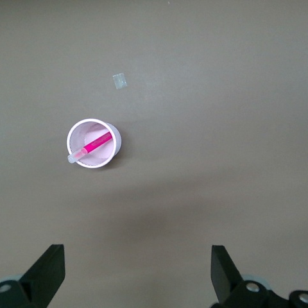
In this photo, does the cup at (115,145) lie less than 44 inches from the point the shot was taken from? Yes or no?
yes

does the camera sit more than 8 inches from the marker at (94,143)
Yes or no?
yes

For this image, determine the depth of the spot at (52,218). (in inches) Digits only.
22.3

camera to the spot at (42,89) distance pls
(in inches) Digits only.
20.9

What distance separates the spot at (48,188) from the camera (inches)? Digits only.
22.0

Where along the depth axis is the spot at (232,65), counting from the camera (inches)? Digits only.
20.8

